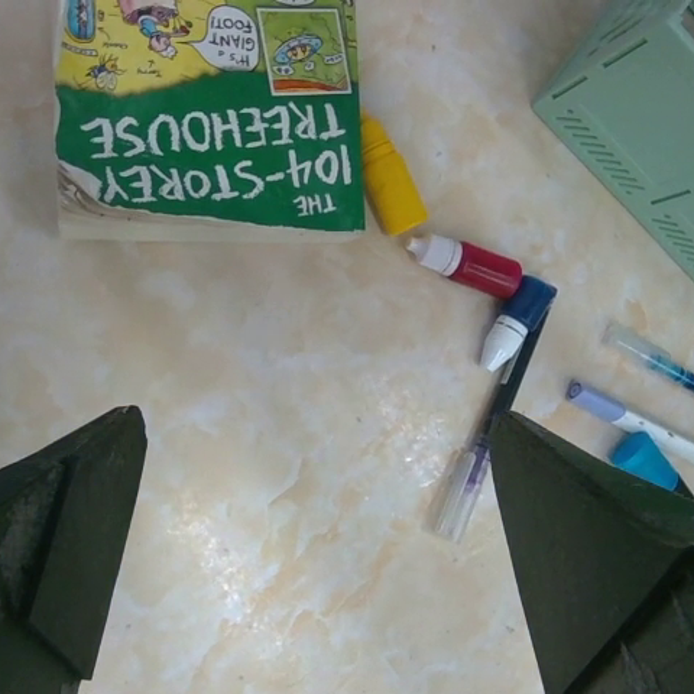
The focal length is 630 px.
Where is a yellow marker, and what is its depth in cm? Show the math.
Position in the image: (393, 194)
Opposite edges: (361, 123), (409, 230)
Size in the image = sqrt((409 - 361)**2 + (230 - 123)**2) = 117 px
Actual size ~ 5.4 cm
Depth = focal length * actual size / size in the image = 630 * 5.4 / 117 = 29.1 cm
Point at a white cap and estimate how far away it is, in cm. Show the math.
Position in the image: (435, 252)
Opposite edges: (409, 240), (458, 261)
Size in the image = sqrt((458 - 409)**2 + (261 - 240)**2) = 53 px
Actual size ~ 2.6 cm
Depth = focal length * actual size / size in the image = 630 * 2.6 / 53 = 30.9 cm
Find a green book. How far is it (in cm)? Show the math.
Position in the image: (210, 126)
Opposite edges: (58, 120), (359, 120)
Size in the image = 359 - 58 = 301 px
Actual size ~ 12.7 cm
Depth = focal length * actual size / size in the image = 630 * 12.7 / 301 = 26.6 cm
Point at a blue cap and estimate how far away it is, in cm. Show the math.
Position in the image: (636, 456)
Opposite edges: (619, 444), (677, 473)
Size in the image = sqrt((677 - 619)**2 + (473 - 444)**2) = 65 px
Actual size ~ 3.7 cm
Depth = focal length * actual size / size in the image = 630 * 3.7 / 65 = 35.9 cm
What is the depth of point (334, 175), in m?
0.276
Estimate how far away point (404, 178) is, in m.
0.293
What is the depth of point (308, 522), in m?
0.293
